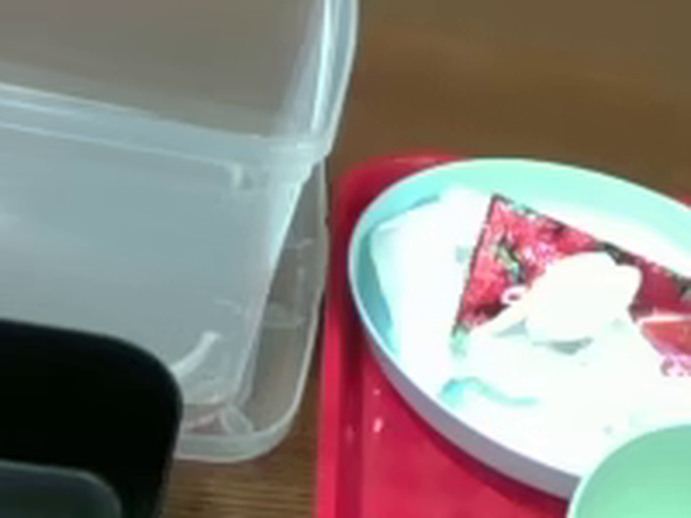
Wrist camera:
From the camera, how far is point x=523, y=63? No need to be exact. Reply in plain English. 61 cm or so.
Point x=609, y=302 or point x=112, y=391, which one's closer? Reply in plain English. Point x=112, y=391 is the nearer one.
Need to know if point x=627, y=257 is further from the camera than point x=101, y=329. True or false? True
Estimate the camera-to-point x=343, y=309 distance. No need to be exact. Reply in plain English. Looks like 38 cm.
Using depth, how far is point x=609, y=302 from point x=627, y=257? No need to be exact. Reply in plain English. approx 2 cm
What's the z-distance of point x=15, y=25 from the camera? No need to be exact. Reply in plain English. 45 cm.
